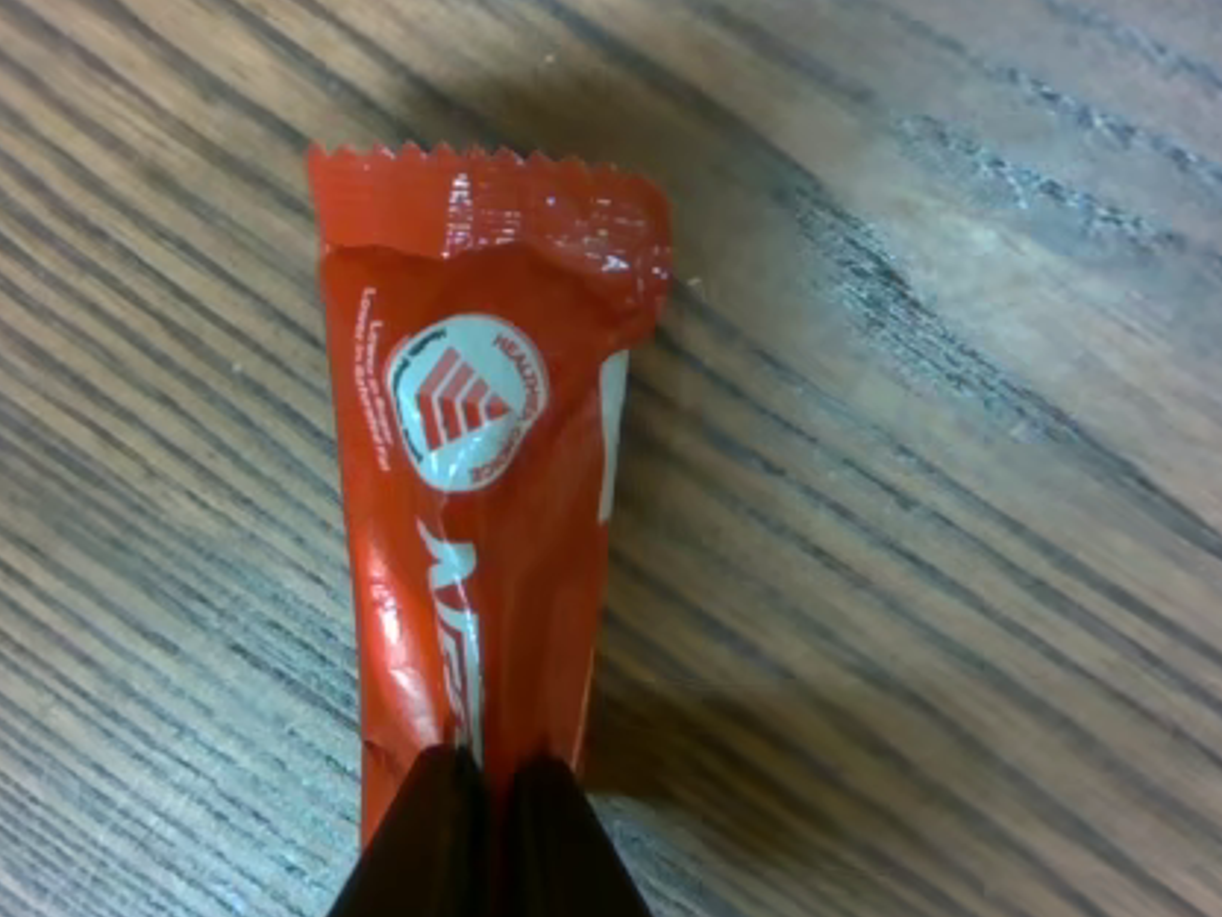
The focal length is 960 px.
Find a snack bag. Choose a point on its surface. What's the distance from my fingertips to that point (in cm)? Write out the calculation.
Where the fingertips would meet: at (504, 801), depth ≈ 9.5 cm
Snack bag: at (497, 251), depth ≈ 8.2 cm
Ahead = object depth - fingertip depth = 8.2 - 9.5 = -1.3 cm
Right of the fingertips ≈ -0.1 cm
Down from the fingertips ≈ -5.2 cm
Distance = √(ahead² + right² + down²) = √((-1.3)² + (-0.1)² + (-5.2)²) = 5.4 cm
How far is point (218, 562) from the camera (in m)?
0.108
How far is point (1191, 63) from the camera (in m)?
0.085
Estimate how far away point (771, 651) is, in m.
0.099
